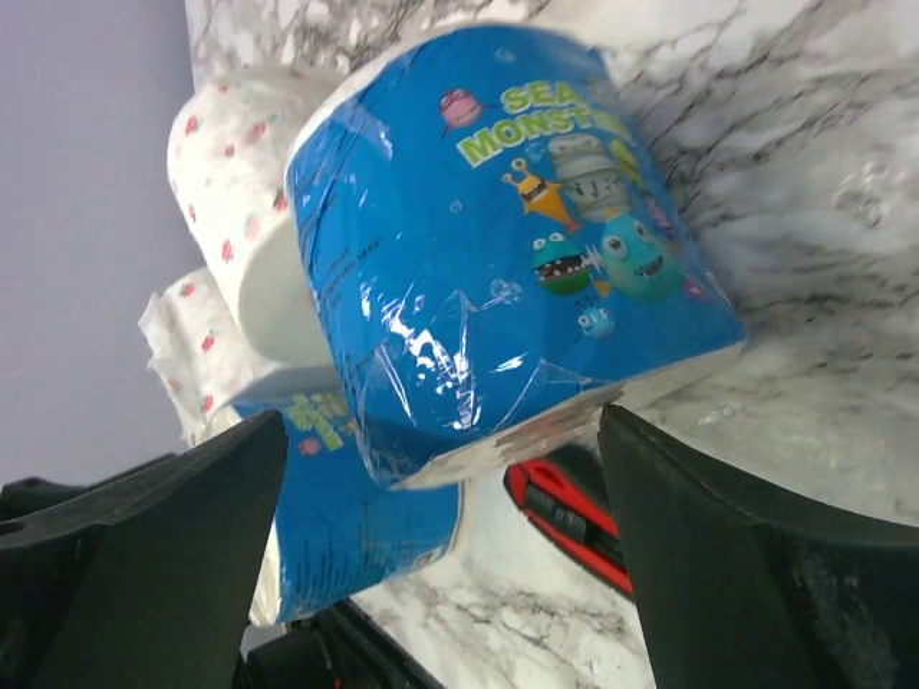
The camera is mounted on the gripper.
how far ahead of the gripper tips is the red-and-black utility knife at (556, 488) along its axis 0.8 inches
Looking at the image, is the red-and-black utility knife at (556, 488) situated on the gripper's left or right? Right
